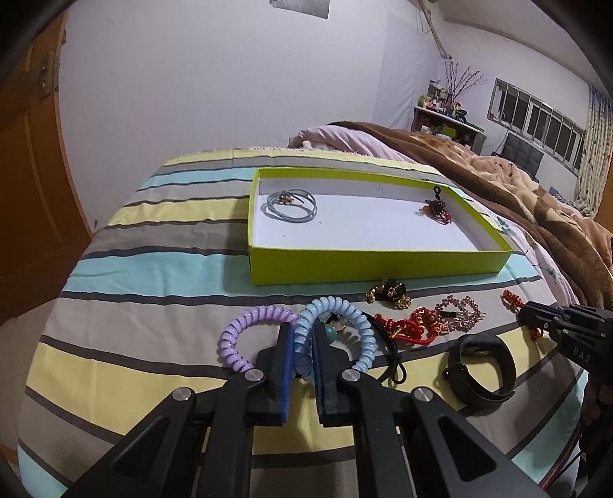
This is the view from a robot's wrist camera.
Prompt: Depth check: which is nearer the camera, the point at column 302, row 335 or the point at column 299, row 92?
A) the point at column 299, row 92
B) the point at column 302, row 335
Response: B

Prompt: Please report the distance between the lens and the point at column 330, row 241.
A) 31.7 cm
B) 21.2 cm
Response: B

Prompt: Could you estimate how far the point at column 478, row 411 is from the camera?
A) 15.7 cm
B) 37.3 cm
C) 24.2 cm
D) 10.2 cm
Response: D

